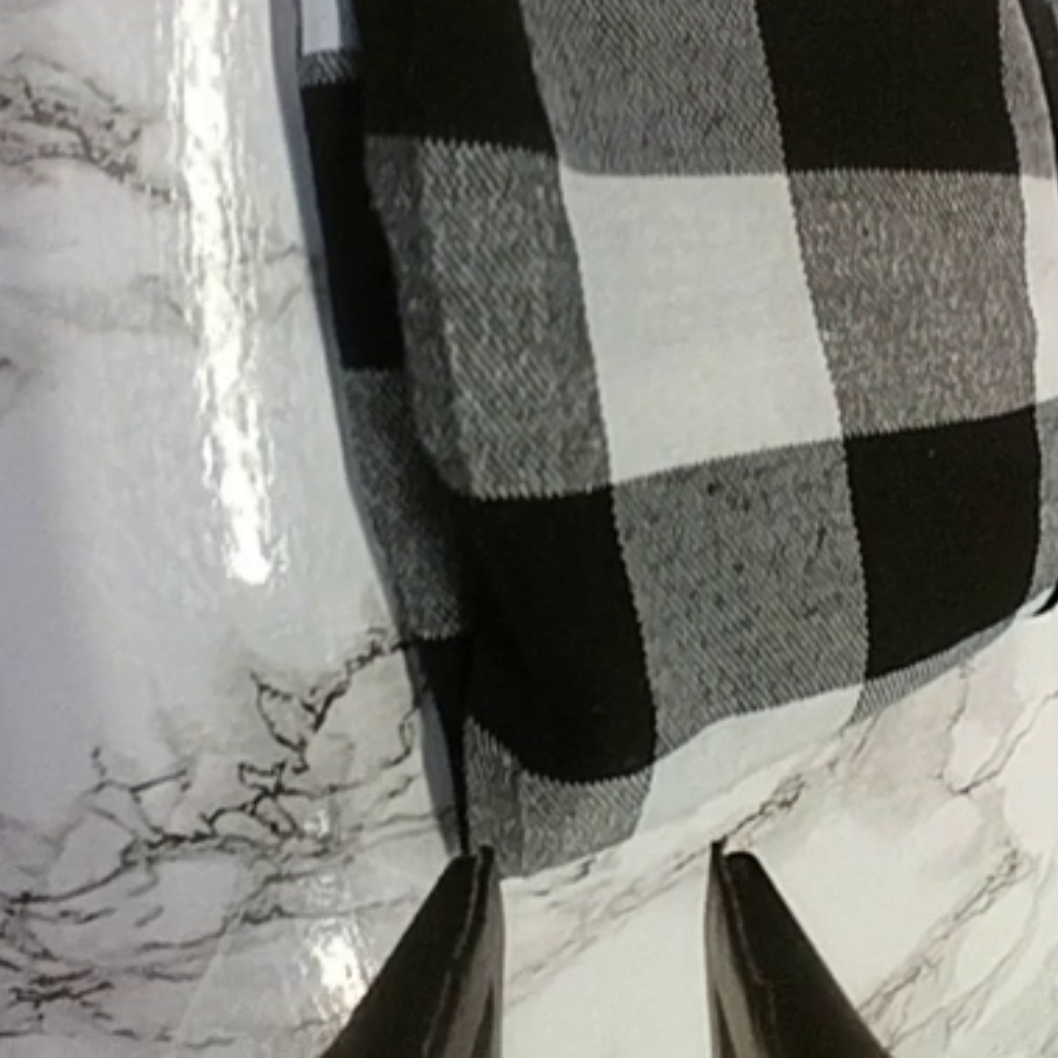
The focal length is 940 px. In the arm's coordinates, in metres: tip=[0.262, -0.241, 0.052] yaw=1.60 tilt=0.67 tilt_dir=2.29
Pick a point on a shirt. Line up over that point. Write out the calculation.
Shirt: pixel (766, 65)
Going straight down, the gripper lands at: (495, 805)
Error right in the picture ≈ 0.038 m
Error up in the picture ≈ 0.099 m
Picture right, in the arm's axes = (cos(yaw), sin(yaw)) = (cos(1.60), sin(1.60)) = (-0.029, 1.000)
Picture up, in the arm's axes = (-sin(yaw), cos(yaw)) = (-1.000, -0.029)
Move = error right × picture right + error up × picture up = 0.038 × (-0.029, 1.000) + 0.099 × (-1.000, -0.029) = (-0.100, 0.035) m
Target = tip + move = (0.262, -0.241) + (-0.100, 0.035) = (0.162, -0.206) m
Distance to move = √((-0.100)² + 0.035²) = 0.106 m
Lined up before moving (within 0.02 m)? 0.106 ≥ 0.02, so no
